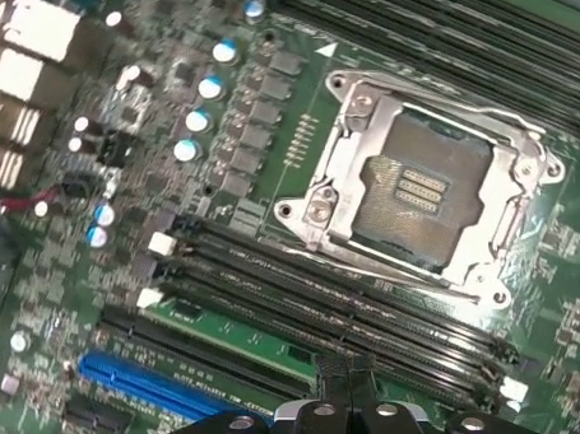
Question: From the spot at (3, 29), how far is the ram at pixel (241, 344)? I need it in cm.
Answer: 13.8 cm

Question: Compute the norm of the vector from the spot at (380, 351) to the spot at (125, 315). I need it in cm.
Answer: 10.5 cm

Question: In this picture, how far from the camera is the spot at (325, 54)? I need it in cm.
Answer: 20.1 cm

Question: Tell me the distance between the camera and the spot at (380, 351). I need it in cm.
Answer: 20.4 cm

Question: From where this photo was taken, how far away is the spot at (383, 131)? I need it in cm.
Answer: 19.3 cm

